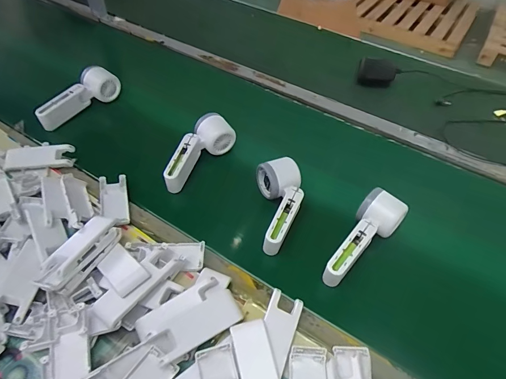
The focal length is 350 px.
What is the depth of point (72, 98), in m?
0.667
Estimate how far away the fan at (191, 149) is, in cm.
58.9
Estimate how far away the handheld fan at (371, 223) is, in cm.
48.2
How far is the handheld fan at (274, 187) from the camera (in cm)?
52.0
